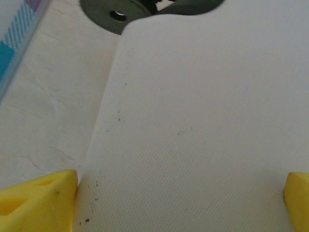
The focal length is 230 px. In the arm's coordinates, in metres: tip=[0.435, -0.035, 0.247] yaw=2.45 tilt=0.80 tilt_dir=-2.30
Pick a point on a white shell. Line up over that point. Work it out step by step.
White shell: at (233, 104)
Going straight down, the gripper lands at: (185, 185)
Offset right in the image ≈ 0.023 m
Offset up in the image ≈ 0.036 m
Image right, in the arm's axes = (cos(yaw), sin(yaw)) = (cos(2.45), sin(2.45)) = (-0.770, 0.638)
Image up, in the arm's axes = (-sin(yaw), cos(yaw)) = (-0.638, -0.770)
Move = offset right * image right + offset up * image up = 0.023 * (-0.770, 0.638) + 0.036 * (-0.638, -0.770) = (-0.041, -0.013) m
Target = tip + move = (0.435, -0.035) + (-0.041, -0.013) = (0.394, -0.048) m
Distance to move = sqrt((-0.041)^2 + (-0.013)^2) = 0.043 m
Lined up before moving (within 0.02 m)? 0.043 >= 0.02, so no
